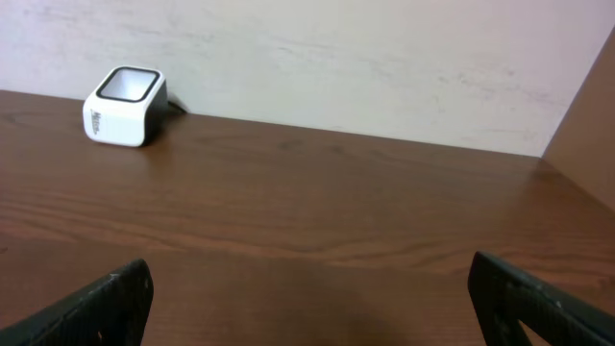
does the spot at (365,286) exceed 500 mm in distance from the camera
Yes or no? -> No.
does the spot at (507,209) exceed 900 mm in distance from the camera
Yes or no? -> No.
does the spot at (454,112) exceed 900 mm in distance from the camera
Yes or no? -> No.
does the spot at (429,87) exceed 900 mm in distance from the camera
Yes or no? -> No.
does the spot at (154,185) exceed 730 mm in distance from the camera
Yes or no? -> No.
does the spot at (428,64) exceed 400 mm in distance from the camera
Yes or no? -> Yes.
